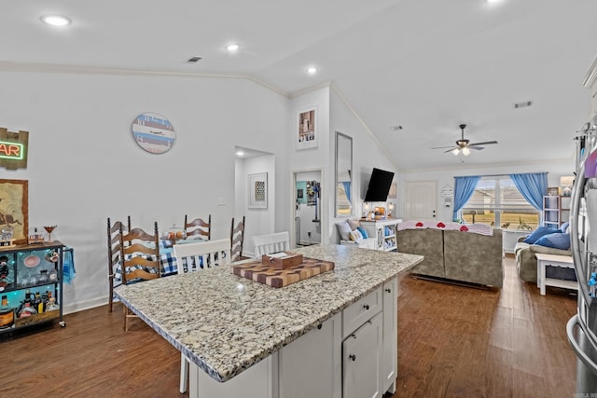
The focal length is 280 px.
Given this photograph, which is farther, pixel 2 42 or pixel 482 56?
pixel 482 56

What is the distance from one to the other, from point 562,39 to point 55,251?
6.22 m

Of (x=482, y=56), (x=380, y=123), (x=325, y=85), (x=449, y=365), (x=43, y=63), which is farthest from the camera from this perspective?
(x=380, y=123)

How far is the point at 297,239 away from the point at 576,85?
5131 millimetres

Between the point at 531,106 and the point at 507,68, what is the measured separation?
1200 millimetres

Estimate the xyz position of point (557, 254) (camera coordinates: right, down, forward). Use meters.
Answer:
(3.45, 0.75, 3.77)

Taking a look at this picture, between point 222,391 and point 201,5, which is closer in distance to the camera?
point 222,391

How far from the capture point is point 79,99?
3172mm

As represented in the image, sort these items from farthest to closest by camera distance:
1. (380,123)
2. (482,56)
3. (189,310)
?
(380,123)
(482,56)
(189,310)

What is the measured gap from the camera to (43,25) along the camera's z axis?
216cm

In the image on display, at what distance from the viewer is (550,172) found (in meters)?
6.52

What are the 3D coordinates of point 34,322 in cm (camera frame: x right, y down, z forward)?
(-242, 113, 259)

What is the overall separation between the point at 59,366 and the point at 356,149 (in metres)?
5.46

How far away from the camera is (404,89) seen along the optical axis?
5.04 meters

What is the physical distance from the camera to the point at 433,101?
17.0ft

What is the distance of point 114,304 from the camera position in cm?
333

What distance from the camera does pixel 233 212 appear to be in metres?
4.67

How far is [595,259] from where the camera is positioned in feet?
3.43

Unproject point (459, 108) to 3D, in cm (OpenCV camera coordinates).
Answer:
(298, -168, 524)

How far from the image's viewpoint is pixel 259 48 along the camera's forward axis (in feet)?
10.9

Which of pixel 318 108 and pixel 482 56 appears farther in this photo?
pixel 318 108

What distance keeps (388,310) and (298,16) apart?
2633 millimetres

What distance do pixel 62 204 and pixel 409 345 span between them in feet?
12.3
